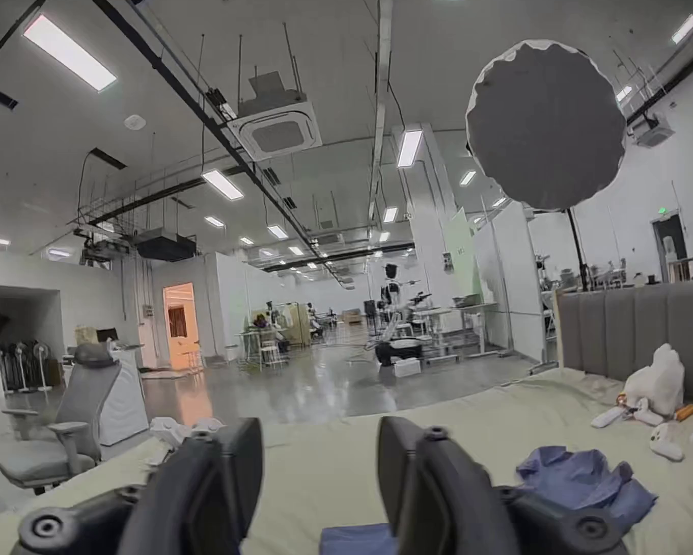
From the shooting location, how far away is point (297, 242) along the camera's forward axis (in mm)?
8582

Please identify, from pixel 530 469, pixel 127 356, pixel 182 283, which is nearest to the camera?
pixel 530 469

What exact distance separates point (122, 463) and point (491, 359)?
390.5 cm

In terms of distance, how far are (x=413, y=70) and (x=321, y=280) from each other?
228.82 inches

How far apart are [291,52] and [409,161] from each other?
2.87m

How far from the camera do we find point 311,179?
8.13 m

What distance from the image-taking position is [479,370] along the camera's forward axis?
309.6 centimetres

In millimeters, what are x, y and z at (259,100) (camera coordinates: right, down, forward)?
(-1008, -2200, 3033)

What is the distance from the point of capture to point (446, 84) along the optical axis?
5075mm

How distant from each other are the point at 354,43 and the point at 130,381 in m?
5.78

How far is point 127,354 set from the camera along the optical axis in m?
2.13

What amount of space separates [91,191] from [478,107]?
29.500 feet

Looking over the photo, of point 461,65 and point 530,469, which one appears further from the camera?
point 461,65

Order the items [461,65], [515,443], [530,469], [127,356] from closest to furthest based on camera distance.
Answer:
[530,469] < [515,443] < [127,356] < [461,65]

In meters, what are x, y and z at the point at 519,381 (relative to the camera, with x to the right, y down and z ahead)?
(0.806, 0.458, 1.124)

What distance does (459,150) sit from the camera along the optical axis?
7122 millimetres

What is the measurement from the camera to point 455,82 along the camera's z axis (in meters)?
5.03

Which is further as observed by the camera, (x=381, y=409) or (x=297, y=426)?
(x=381, y=409)

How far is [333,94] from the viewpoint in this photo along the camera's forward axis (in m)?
5.18

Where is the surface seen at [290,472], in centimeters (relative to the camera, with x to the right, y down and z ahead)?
(-15.6, 57.9, 71.8)

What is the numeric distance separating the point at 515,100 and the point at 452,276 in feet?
17.53

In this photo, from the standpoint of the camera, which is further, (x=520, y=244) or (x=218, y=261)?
(x=218, y=261)

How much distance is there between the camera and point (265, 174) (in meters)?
7.50
